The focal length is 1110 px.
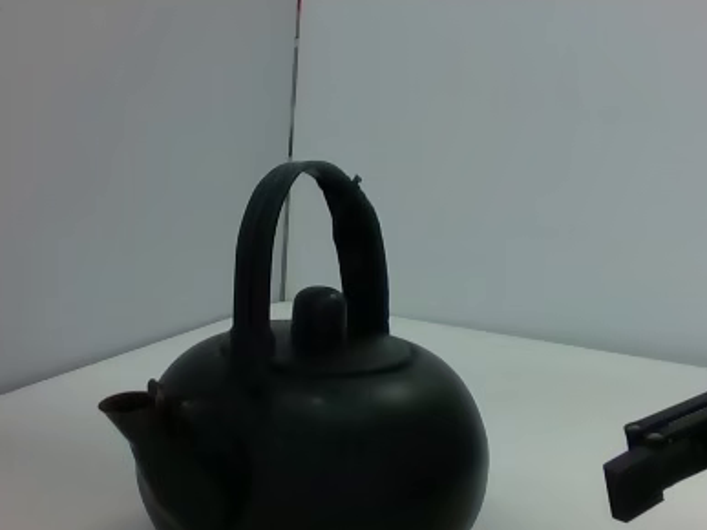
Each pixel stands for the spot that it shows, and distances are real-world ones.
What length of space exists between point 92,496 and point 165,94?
0.314 m

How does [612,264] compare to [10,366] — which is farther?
[612,264]

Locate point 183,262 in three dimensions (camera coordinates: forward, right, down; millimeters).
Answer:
(756, -116, -2)

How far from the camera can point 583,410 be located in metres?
0.652

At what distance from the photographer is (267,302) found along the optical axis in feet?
1.267

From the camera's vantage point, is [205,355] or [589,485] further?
[589,485]

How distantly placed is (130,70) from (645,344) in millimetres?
395

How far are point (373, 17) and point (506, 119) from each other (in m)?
0.126

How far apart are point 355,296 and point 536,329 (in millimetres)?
405

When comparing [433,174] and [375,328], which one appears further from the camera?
[433,174]

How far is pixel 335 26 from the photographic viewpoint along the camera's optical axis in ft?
2.779

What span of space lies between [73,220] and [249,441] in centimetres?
32.1

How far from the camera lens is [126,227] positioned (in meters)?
0.694

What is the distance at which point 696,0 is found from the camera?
73.8 cm

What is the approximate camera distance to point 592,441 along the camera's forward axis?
599 mm

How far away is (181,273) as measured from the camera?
756mm

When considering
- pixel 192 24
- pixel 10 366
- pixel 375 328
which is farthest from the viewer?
pixel 192 24

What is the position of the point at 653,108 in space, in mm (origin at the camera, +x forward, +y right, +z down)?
(759, 197, -103)

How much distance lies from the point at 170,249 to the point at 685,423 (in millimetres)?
460

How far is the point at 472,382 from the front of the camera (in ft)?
2.283

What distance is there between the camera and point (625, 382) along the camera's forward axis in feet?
2.349

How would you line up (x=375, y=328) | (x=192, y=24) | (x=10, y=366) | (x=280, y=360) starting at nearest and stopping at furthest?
(x=280, y=360)
(x=375, y=328)
(x=10, y=366)
(x=192, y=24)

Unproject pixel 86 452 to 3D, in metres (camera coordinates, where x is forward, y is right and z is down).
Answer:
(0.533, -0.130, 0.091)
